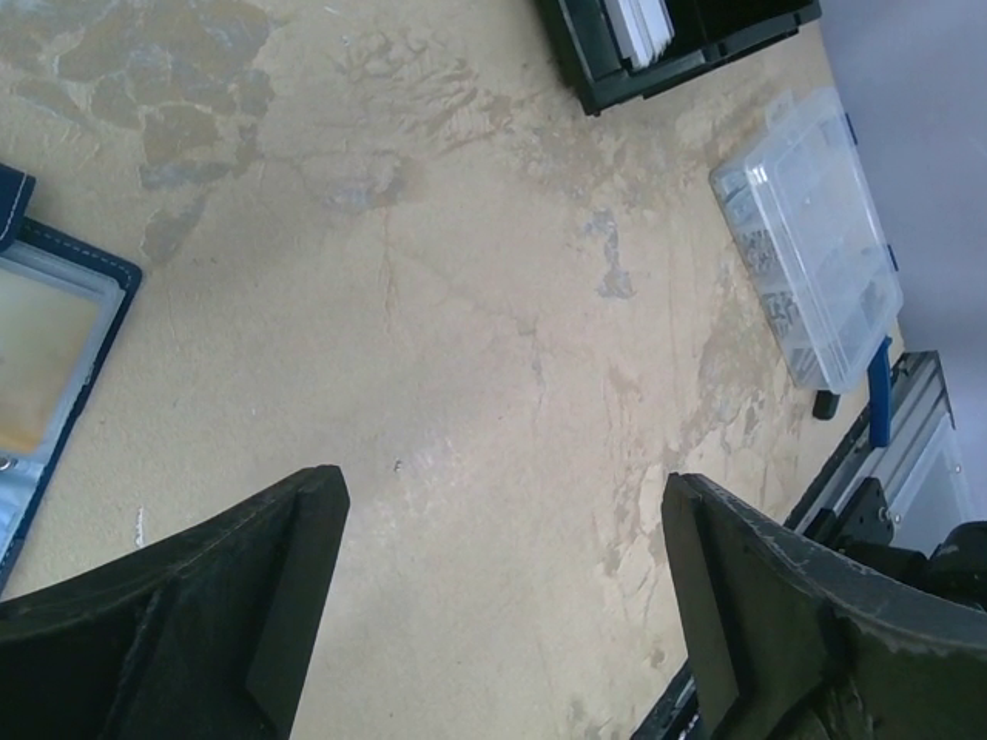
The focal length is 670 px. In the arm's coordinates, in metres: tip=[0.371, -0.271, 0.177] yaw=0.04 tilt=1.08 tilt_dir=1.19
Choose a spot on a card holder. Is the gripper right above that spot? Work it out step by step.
Card holder: pixel (2, 299)
Spot straight below the gripper: (278, 462)
Gap right in the image ≈ -0.094 m
Gap up in the image ≈ 0.053 m
Image right, in the arm's axes = (cos(yaw), sin(yaw)) = (cos(0.04), sin(0.04)) = (0.999, 0.040)
Image up, in the arm's axes = (-sin(yaw), cos(yaw)) = (-0.040, 0.999)
Move = gap right · image right + gap up · image up = -0.094 · (0.999, 0.040) + 0.053 · (-0.040, 0.999) = (-0.096, 0.049) m
New position = tip + move = (0.371, -0.271) + (-0.096, 0.049) = (0.275, -0.222) m
Length of the move = √((-0.096)² + 0.049²) = 0.108 m
Lined up (within 0.02 m)? 0.108 ≥ 0.02, so no
